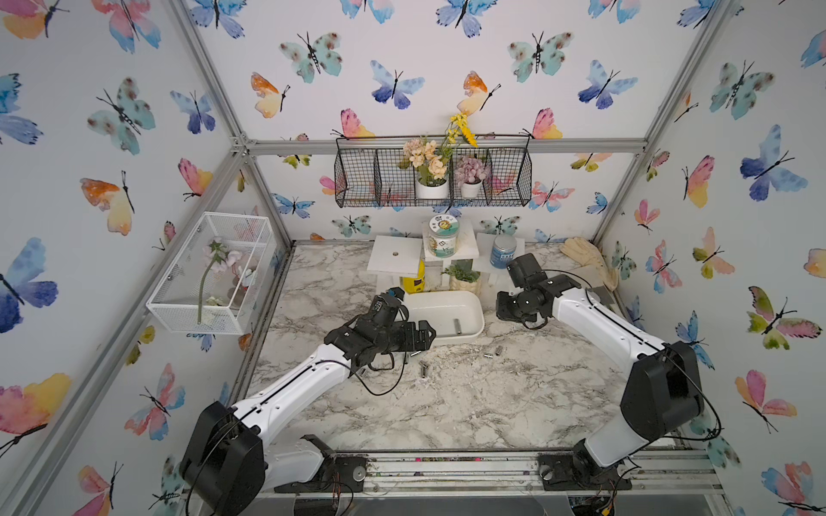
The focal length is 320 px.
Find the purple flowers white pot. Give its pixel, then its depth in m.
(470, 173), 0.912 m
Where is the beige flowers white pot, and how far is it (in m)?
(432, 178), 0.844 m
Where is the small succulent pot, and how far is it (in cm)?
(460, 280), 99.5 cm
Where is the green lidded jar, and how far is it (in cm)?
(443, 228), 82.9 cm
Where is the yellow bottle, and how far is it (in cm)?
(417, 285), 102.4 cm
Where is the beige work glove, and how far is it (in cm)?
(582, 249), 120.5 cm
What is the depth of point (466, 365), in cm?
93.0
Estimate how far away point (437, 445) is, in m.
0.799
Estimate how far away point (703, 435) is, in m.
0.792
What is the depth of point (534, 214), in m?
1.173
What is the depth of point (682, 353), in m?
0.465
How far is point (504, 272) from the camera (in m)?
0.944
